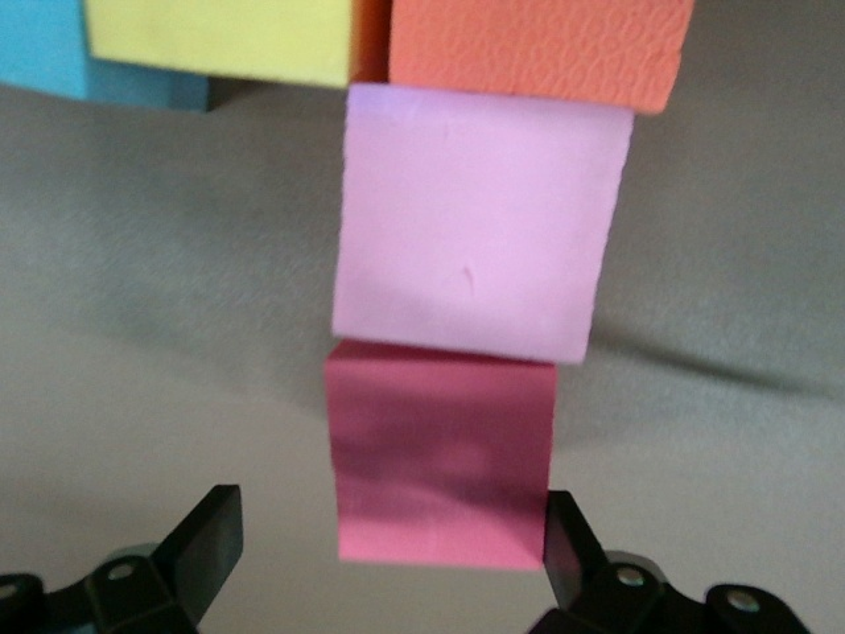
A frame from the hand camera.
The arm brings its fingertips to the orange block at pixel x=605, y=52 by translating the gripper 4.7cm right, 12.2cm up and 5.1cm back.
The TCP, moving up or down in the tool frame to center on the yellow block at pixel x=324, y=42, needs to go 12.6cm up.
The arm brings its fingertips to the pink block at pixel x=479, y=197 by translating the gripper 2.2cm right, 9.4cm up and 4.0cm back.
The left/right gap between the gripper fingers and the blue block at pixel x=45, y=58 measures 7.7cm left.
Along the camera's viewing axis, the blue block at pixel x=45, y=58 is 11.6cm out.
